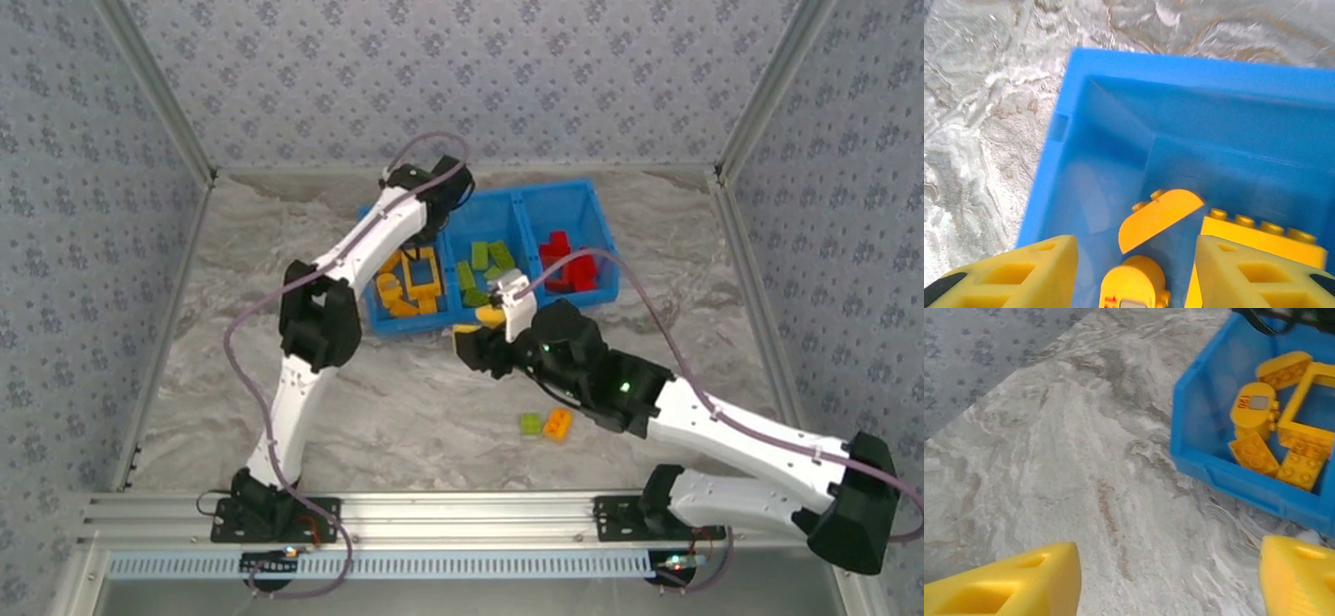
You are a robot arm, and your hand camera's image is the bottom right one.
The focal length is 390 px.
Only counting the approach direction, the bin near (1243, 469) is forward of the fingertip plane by 8.3 in.
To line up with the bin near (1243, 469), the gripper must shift right.
